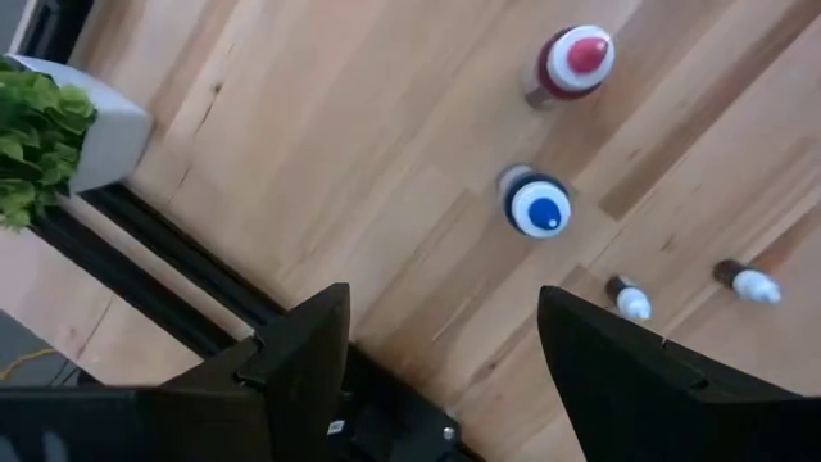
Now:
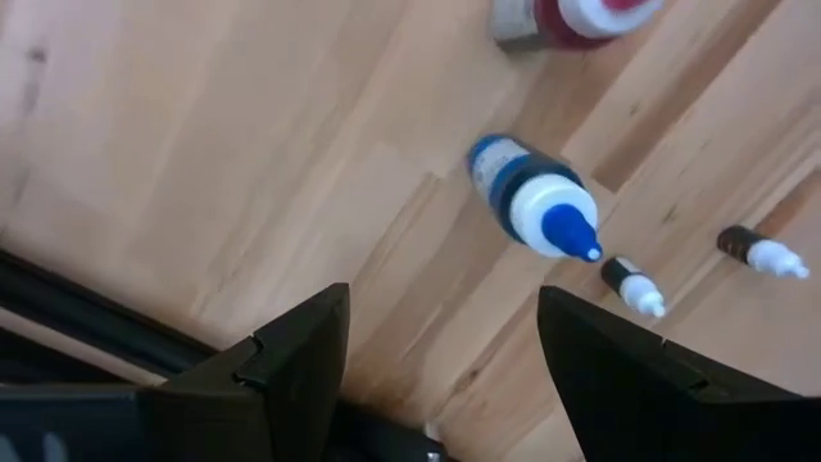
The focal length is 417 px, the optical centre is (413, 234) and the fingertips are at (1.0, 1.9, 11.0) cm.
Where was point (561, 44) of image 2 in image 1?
[554, 96]
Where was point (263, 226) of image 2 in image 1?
[338, 218]
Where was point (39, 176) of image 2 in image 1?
[197, 170]
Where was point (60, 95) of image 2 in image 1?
[226, 115]
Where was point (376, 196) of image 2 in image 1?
[424, 204]
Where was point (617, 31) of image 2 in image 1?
[584, 87]
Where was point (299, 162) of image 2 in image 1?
[370, 173]
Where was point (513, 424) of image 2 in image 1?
[525, 420]
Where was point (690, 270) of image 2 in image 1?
[689, 295]
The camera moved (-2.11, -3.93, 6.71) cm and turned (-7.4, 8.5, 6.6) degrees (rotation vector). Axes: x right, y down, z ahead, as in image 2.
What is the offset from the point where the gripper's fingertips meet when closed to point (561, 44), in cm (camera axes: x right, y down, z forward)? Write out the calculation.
In image 1: (554, 96)
Lens distortion: small
Without the rotation = (554, 96) rotated by (7.4, -8.5, -6.6) degrees = (474, 27)
Shift in x = 474 - 561 = -87 px
Pixels from centre = 474 - 413 = 61 px
Depth = (focal length * move right - pixels from centre * move ahead) / shift = (417 * (-2.11) - 61 * 6.71) / (-87) = (-879.87 - 409.31) / (-87) = -1289.18 / (-87) = 14.8 cm
Right of the camera = (x - centre x) * depth / focal length = (561 - 413) * 14.8 / 417 = 5.3 cm
Down from the camera = (y - centre y) * depth / focal length = (44 - 234) * 14.8 / 417 = -6.7 cm
From the fingertips = (right, down, depth) - fingertips = (5.3, -6.7, 14.8) - (1.0, 1.9, 11.0) = (4.3, -8.6, 3.8) cm
If I closed now, would that point be between the fingertips? no
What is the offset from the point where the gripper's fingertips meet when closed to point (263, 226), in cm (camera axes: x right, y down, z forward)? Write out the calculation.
In image 1: (338, 218)
Lens distortion: small
Without the rotation = (338, 218) rotated by (7.4, -8.5, -6.6) degrees = (266, 175)
Shift in y = 175 - 226 = -51 px
Pixels from centre = 175 - 234 = -59 px
Depth = (focal length * move down - pixels from centre * move ahead) / shift = (417 * (-3.93) - (-59) * 6.71) / (-51) = (-1638.81 - (-395.89)) / (-51) = -1242.92 / (-51) = 24.4 cm
Right of the camera = (x - centre x) * depth / focal length = (263 - 413) * 24.4 / 417 = -8.8 cm
Down from the camera = (y - centre y) * depth / focal length = (226 - 234) * 24.4 / 417 = -0.5 cm
From the fingertips = (right, down, depth) - fingertips = (-8.8, -0.5, 24.4) - (1.0, 1.9, 11.0) = (-9.8, -2.4, 13.4) cm
If I closed now, would that point be between the fingertips? no
